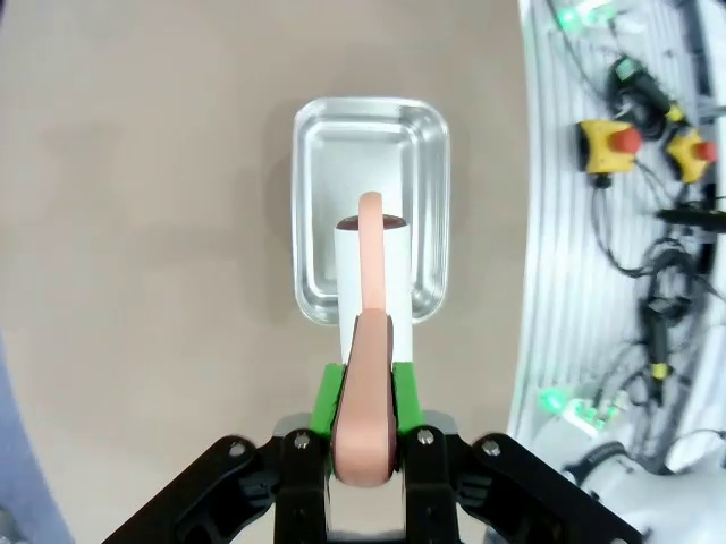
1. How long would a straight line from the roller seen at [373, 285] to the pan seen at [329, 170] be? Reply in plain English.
Roughly 21.0 cm in a straight line.
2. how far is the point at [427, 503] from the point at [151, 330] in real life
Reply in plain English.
My estimate is 35.6 cm.
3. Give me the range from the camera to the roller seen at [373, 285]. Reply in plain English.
Somewhere near 18.6 cm.
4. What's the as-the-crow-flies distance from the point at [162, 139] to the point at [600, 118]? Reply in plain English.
roughly 63.0 cm
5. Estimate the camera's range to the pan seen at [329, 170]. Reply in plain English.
36.6 cm or so.
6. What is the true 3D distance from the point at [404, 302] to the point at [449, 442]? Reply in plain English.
It's about 11.5 cm.
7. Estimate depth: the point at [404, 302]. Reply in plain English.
Roughly 21.7 cm from the viewpoint.
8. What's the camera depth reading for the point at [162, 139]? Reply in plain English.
Estimated at 33.3 cm.
